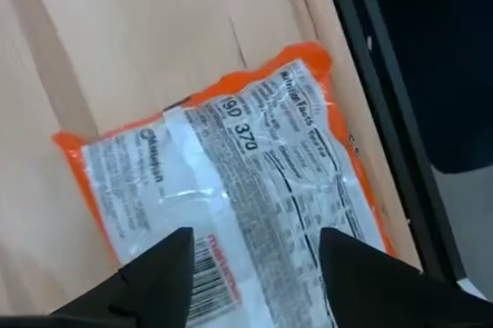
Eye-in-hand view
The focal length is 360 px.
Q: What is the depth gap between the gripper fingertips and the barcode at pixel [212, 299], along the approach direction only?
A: 0.7 inches
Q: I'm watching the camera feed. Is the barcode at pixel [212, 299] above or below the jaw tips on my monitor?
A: below
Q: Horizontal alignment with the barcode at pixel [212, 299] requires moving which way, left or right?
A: left
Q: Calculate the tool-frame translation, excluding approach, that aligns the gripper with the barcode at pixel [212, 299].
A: left: 0.6 inches, down: 1.4 inches
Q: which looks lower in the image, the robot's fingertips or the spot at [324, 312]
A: the spot at [324, 312]
